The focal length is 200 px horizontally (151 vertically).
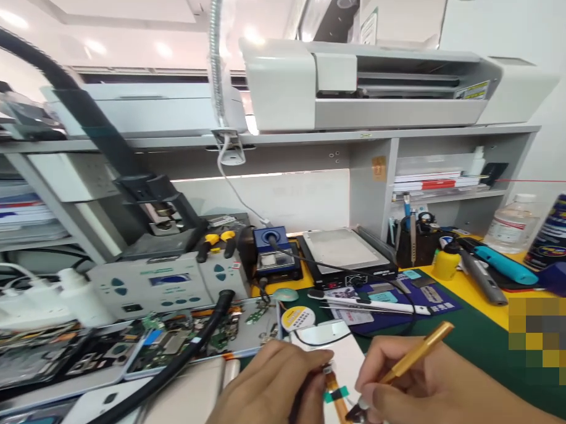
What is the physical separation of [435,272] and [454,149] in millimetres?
395

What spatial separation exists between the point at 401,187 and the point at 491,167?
10.86 inches

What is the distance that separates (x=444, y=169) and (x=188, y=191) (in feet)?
1.920

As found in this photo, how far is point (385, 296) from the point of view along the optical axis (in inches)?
12.08

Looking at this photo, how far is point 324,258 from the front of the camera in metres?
0.364

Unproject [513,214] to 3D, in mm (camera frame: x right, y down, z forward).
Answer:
(495, 6, 358)

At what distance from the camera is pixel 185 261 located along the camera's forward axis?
0.301 meters

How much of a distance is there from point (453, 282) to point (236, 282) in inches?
15.03

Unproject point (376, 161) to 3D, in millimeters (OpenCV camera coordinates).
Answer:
(188, -135, 376)

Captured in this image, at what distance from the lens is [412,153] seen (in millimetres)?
447

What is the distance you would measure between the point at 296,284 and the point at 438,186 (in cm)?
38.2

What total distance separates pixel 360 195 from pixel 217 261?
15.17 inches

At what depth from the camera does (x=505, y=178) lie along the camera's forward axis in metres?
0.384

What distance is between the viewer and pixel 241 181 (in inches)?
19.75

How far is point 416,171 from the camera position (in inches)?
14.51

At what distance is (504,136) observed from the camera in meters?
0.383

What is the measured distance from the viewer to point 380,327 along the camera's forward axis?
25.5 cm

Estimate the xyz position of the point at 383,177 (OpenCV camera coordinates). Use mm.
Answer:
(197, -88, 362)
